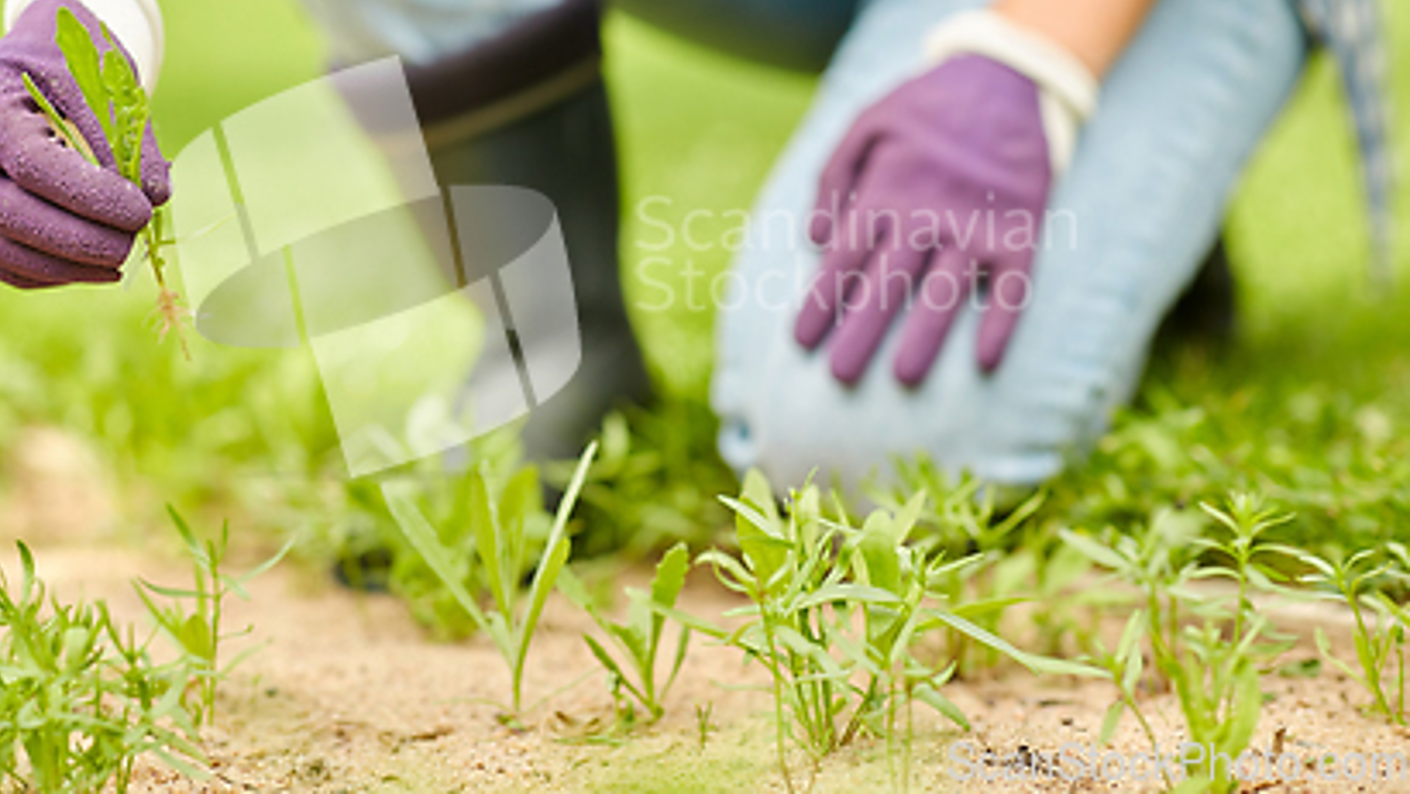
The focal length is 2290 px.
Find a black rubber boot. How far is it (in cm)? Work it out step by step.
Position in the image: (558, 159)
Opposite edges: (514, 25), (596, 431)
Size in pixels = √((596 - 514)² + (431 - 25)²) = 414 px
Actual size ≈ 22.6 cm
Distance = focal length × actual size / size in pixels = 2290 × 22.6 / 414 = 125.0 cm
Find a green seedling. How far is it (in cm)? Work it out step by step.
Position in the image: (122, 139)
Opposite edges: (63, 8), (190, 352)
Size in pixels = √((190 - 63)² + (352 - 8)²) = 367 px
Actual size ≈ 14.5 cm
Distance = focal length × actual size / size in pixels = 2290 × 14.5 / 367 = 90.5 cm
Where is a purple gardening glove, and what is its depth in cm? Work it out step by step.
Position in the image: (930, 218)
Opposite edges: (847, 383), (1002, 63)
Size in pixels = √((1002 - 847)² + (383 - 63)²) = 356 px
Actual size ≈ 18.2 cm
Distance = focal length × actual size / size in pixels = 2290 × 18.2 / 356 = 117.1 cm
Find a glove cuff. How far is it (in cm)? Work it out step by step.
Position in the image: (1033, 63)
Opposite edges: (954, 15), (1088, 118)
Size in pixels = √((1088 - 954)² + (118 - 15)²) = 169 px
Actual size ≈ 8.8 cm
Distance = focal length × actual size / size in pixels = 2290 × 8.8 / 169 = 119.2 cm
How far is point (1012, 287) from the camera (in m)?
1.19
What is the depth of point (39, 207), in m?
0.90
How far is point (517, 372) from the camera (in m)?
1.20
